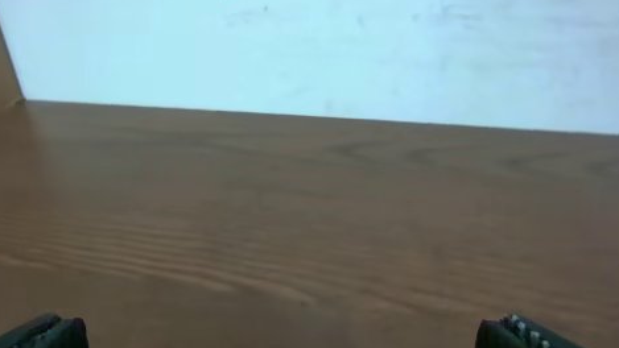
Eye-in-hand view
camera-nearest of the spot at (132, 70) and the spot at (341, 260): The spot at (341, 260).
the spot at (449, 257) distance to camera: 14.5 inches.
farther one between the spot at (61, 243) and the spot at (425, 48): The spot at (425, 48).
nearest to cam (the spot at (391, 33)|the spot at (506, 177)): The spot at (506, 177).
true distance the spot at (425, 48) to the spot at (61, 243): 18.9 inches.
